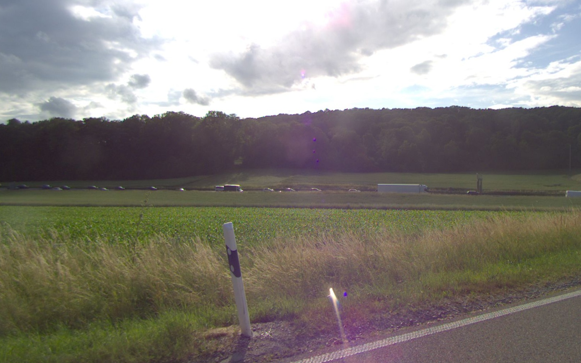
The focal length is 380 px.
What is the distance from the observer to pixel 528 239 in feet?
26.7

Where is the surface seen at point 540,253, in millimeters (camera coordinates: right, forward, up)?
(5172, 7395, -1434)

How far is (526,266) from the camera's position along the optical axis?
20.0 ft

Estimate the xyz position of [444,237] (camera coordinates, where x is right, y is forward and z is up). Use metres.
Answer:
(3.10, 7.32, -1.08)

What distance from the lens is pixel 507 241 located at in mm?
7711

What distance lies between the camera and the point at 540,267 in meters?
6.13

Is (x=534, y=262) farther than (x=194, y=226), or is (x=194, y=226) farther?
(x=194, y=226)

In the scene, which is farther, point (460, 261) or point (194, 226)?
point (194, 226)

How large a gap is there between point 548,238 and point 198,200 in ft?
196

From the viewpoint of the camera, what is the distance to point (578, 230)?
29.9 ft

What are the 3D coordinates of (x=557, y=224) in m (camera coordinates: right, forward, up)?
(6.74, 8.99, -1.06)

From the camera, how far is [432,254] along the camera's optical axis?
7618 mm

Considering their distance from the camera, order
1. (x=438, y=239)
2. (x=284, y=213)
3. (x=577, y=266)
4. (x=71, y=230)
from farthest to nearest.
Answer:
(x=284, y=213)
(x=71, y=230)
(x=438, y=239)
(x=577, y=266)

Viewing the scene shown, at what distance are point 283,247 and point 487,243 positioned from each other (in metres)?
4.42

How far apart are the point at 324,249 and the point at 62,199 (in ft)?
258

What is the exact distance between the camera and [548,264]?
628 centimetres

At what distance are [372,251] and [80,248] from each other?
338 inches

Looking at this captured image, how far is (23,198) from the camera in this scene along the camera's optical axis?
76.4 meters

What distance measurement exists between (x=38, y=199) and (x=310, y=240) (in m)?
79.3

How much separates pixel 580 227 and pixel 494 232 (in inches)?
140

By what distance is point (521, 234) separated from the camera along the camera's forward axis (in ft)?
27.1

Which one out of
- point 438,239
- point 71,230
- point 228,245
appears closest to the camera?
point 438,239

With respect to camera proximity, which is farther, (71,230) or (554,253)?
(71,230)
